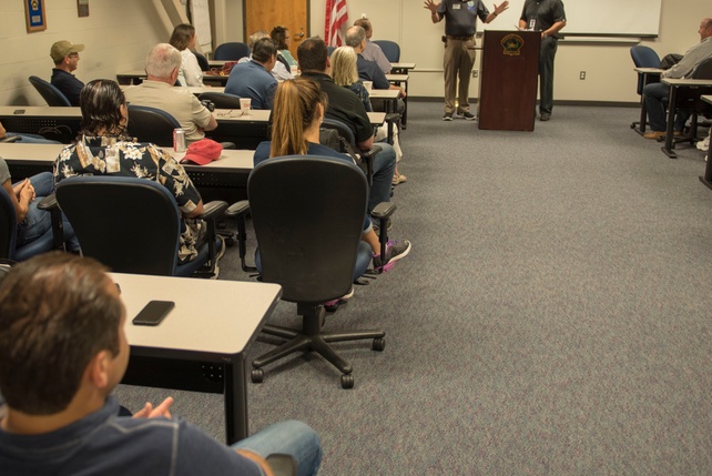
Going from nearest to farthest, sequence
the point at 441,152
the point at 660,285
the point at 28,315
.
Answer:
1. the point at 28,315
2. the point at 660,285
3. the point at 441,152

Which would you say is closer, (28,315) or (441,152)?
(28,315)

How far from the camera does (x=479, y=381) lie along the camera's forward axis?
2.98 meters

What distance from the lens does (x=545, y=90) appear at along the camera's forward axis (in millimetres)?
9013

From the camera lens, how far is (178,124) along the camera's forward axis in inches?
160

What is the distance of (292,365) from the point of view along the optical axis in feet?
10.0

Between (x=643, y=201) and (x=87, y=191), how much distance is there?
4384mm

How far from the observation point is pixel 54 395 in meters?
1.01

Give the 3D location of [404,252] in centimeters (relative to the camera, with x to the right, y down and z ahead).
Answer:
(25, 7, 392)

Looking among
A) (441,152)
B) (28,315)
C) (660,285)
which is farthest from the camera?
(441,152)

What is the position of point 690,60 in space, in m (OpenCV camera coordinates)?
(3.38, -1.81, 7.48)

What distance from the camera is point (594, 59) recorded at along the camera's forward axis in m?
10.1

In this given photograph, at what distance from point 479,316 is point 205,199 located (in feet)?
5.66

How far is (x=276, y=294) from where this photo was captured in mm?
1970

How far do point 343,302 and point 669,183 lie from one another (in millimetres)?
3688

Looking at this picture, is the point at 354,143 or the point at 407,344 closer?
the point at 407,344

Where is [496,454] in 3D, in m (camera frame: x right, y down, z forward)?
(0.47, 0.72, 2.52)

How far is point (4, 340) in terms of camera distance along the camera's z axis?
1014 millimetres

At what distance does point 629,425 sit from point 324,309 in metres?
1.43

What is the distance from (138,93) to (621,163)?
14.9 ft

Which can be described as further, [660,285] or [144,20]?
[144,20]

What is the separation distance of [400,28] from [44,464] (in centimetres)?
985

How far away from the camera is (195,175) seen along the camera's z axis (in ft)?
12.4
